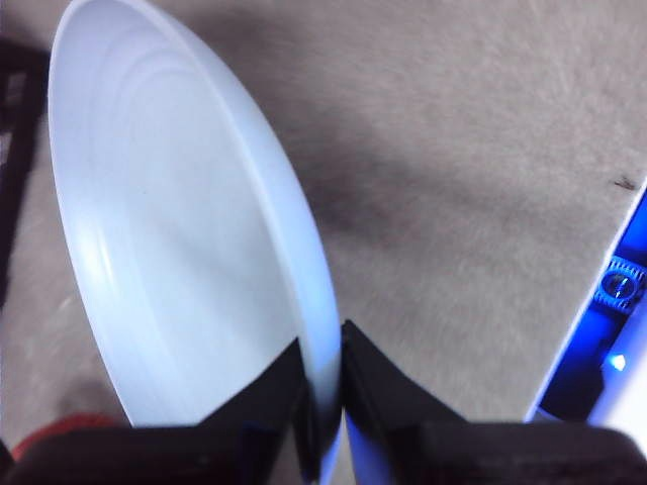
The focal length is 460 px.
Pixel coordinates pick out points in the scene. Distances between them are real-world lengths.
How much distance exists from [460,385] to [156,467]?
0.201 meters

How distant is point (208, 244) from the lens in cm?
18.2

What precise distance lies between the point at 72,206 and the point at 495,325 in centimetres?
21.7

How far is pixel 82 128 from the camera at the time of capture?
207mm

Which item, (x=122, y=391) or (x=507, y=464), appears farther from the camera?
(x=122, y=391)

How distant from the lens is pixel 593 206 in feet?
0.672

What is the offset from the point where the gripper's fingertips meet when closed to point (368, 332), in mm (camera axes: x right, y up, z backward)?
(19, -18, -122)

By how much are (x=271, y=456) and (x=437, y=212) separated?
0.177 meters

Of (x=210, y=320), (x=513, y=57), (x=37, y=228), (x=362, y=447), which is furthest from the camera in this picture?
(x=37, y=228)

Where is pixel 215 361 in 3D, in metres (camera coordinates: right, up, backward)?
(-0.049, -0.050, -0.195)

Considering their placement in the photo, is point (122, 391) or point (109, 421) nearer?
point (122, 391)

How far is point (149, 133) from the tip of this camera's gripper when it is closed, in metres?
0.118

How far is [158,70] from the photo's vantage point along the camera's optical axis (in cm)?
15.5

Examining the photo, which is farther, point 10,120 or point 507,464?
point 10,120

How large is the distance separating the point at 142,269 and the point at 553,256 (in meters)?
0.195

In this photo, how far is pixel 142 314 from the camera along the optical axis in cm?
23.0

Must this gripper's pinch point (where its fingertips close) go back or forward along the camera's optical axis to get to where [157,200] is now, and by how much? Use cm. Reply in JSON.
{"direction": "forward", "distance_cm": 7.6}

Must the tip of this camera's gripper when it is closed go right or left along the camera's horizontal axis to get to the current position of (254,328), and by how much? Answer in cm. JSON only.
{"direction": "left", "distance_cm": 3.0}

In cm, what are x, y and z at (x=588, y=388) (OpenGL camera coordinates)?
(11.9, -6.7, -21.3)

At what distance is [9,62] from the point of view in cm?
30.6

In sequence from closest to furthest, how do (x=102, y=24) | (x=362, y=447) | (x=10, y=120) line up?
1. (x=362, y=447)
2. (x=102, y=24)
3. (x=10, y=120)

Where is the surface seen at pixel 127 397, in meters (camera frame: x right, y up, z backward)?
(-0.099, -0.076, -0.226)

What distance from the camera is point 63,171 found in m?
0.224

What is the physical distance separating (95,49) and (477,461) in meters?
0.184

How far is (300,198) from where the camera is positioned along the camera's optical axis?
10.3 centimetres

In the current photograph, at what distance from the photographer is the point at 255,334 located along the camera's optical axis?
0.173 metres

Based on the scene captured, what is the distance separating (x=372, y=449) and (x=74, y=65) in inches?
7.17
